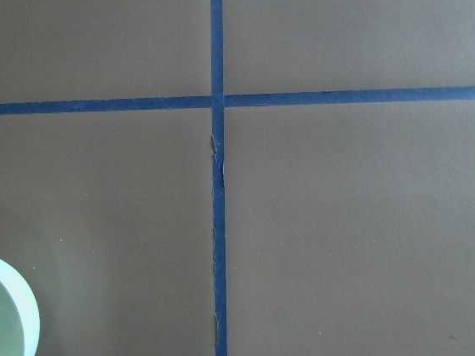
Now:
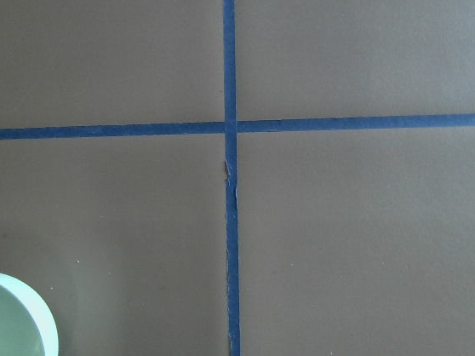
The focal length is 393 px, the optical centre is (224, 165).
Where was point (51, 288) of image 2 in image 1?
[33, 267]
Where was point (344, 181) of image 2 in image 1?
[334, 157]
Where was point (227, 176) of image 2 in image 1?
[214, 152]
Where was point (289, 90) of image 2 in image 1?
[279, 63]
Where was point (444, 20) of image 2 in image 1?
out of view
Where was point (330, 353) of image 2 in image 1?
[319, 333]
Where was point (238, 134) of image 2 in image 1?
[226, 108]
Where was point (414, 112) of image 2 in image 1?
[407, 85]
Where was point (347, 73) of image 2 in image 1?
[339, 45]
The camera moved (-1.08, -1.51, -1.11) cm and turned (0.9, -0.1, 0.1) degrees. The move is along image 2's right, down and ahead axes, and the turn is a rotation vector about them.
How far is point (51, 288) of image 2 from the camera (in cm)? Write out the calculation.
In image 1: (33, 267)
Lens distortion: small
With the camera's turn undone = (33, 267) rotated by (-0.9, 0.1, -0.1) degrees = (33, 274)
Parallax in x = 33 − 51 = -18 px
Pixels from centre = 33 − 224 = -191 px
Depth = (focal length × move right − pixels from centre × move ahead) ÷ parallax = (393 × (-1.08) − (-191) × (-1.11)) ÷ (-18) = (-424.44 − 212.01) ÷ (-18) = -636.45 ÷ (-18) = 35.4 cm
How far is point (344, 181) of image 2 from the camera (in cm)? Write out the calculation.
In image 1: (334, 157)
Lens distortion: small
With the camera's turn undone = (334, 157) rotated by (-0.9, 0.1, -0.1) degrees = (335, 163)
Parallax in y = 163 − 181 = -18 px
Pixels from centre = 163 − 165 = -2 px
Depth = (focal length × move down − pixels from centre × move ahead) ÷ parallax = (393 × (-1.51) − (-2) × (-1.11)) ÷ (-18) = (-593.43 − 2.22) ÷ (-18) = -595.65 ÷ (-18) = 33.1 cm
